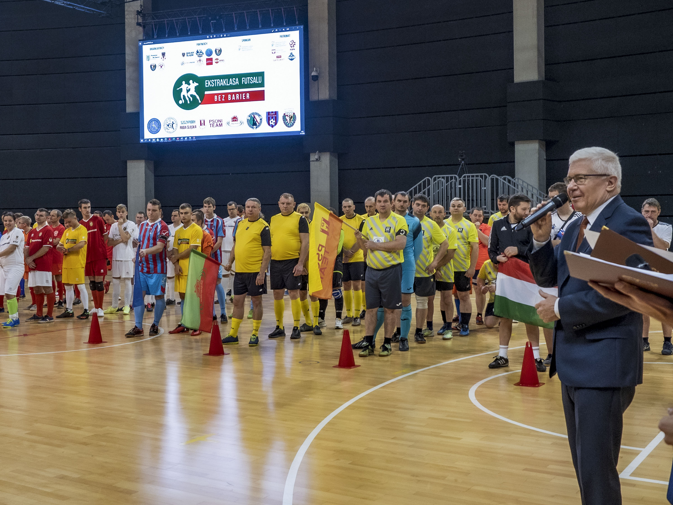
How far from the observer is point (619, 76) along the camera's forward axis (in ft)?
53.7

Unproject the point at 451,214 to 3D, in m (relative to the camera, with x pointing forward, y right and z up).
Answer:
(10.49, 1.55, 0.51)

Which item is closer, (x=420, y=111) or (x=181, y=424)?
(x=181, y=424)

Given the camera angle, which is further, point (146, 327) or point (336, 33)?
point (336, 33)

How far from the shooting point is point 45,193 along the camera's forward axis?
21.5m

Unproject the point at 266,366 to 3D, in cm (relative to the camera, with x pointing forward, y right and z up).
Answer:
(825, -75, -122)

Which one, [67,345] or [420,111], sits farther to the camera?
[420,111]

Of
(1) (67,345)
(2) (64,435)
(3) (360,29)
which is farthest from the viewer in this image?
(3) (360,29)

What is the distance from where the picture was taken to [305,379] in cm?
754

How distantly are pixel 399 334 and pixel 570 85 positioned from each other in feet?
30.8

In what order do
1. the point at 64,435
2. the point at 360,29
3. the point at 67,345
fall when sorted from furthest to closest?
the point at 360,29, the point at 67,345, the point at 64,435

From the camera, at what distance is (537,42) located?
658 inches

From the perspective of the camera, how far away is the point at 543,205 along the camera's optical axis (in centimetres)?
323

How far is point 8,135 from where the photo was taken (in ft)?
70.9

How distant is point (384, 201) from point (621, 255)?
717 cm

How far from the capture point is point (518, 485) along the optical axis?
14.8ft

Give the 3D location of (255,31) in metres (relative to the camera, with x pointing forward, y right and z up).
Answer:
(18.17, -1.93, 5.25)

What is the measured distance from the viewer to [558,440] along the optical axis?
5428 millimetres

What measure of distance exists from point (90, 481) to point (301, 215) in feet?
19.9

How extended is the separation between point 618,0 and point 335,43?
21.6 feet

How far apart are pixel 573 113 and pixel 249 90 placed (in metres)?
7.53

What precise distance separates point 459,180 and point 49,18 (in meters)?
12.7

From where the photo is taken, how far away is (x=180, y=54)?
1910cm
